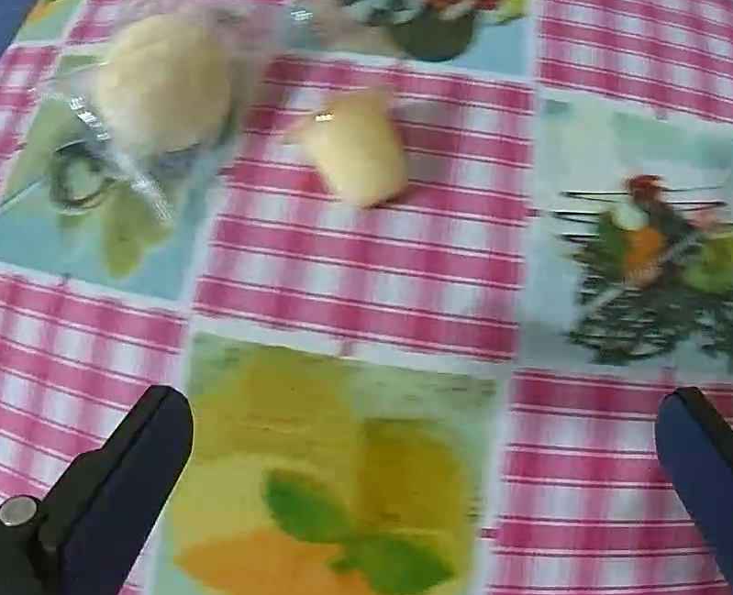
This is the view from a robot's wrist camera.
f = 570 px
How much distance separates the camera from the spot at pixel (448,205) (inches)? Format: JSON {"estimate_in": 8.7}
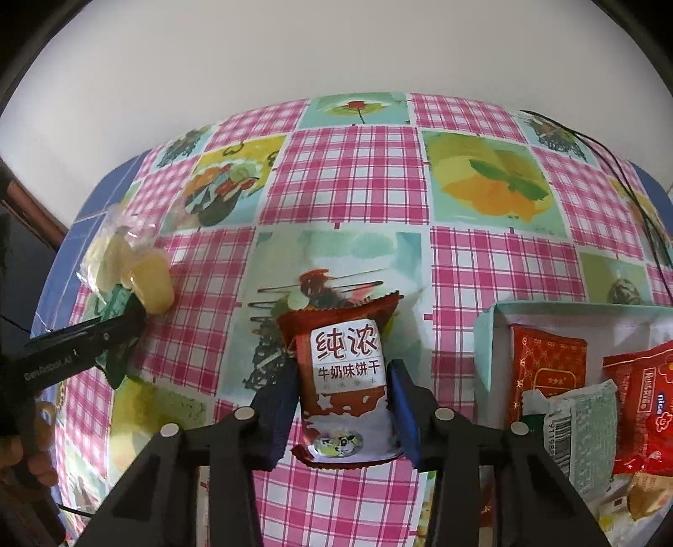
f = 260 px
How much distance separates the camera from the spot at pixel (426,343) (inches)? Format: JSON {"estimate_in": 5.3}
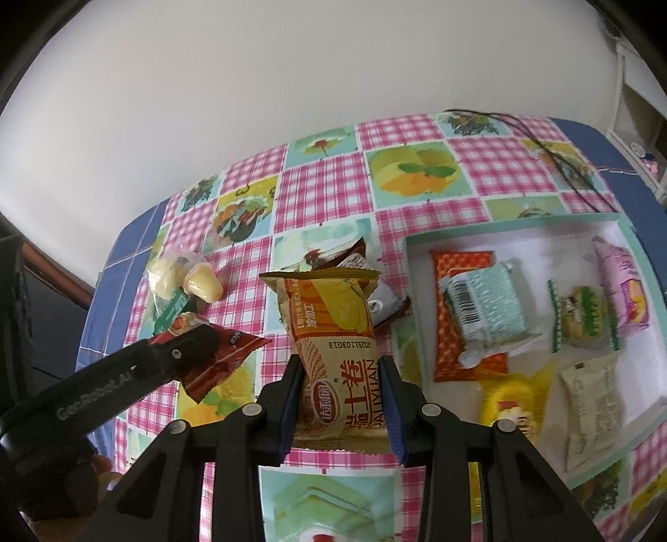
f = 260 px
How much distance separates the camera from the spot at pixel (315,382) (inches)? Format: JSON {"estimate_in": 3.9}
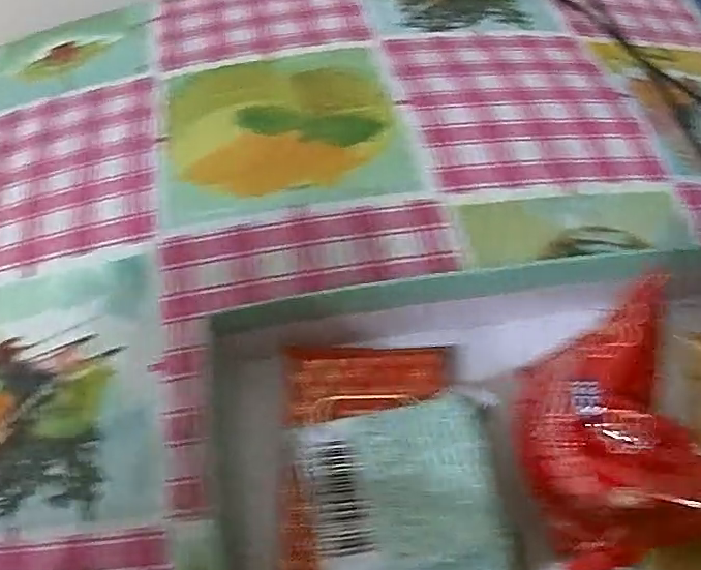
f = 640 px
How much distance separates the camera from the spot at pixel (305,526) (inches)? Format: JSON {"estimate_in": 7.3}
